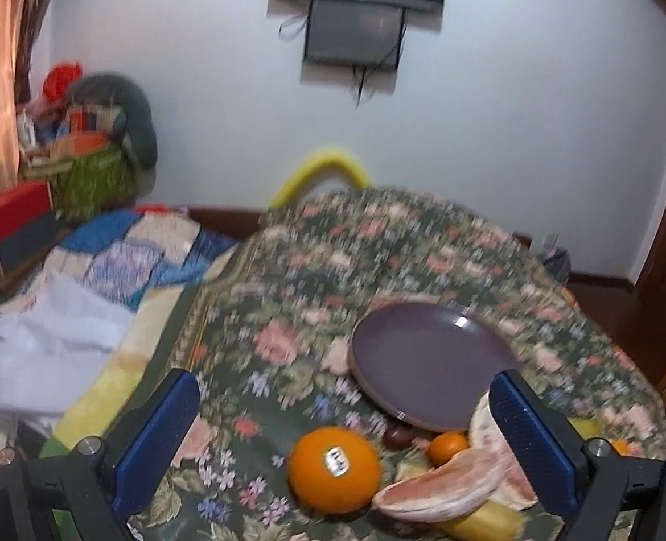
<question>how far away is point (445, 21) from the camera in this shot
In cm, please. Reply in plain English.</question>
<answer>The image puts point (445, 21) at a depth of 120 cm.</answer>
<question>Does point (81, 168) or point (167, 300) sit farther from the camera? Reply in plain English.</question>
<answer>Measured from the camera, the farther of point (81, 168) and point (167, 300) is point (81, 168).</answer>
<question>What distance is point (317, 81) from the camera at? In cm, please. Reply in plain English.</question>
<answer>From where the picture was taken, point (317, 81) is about 137 cm away.</answer>
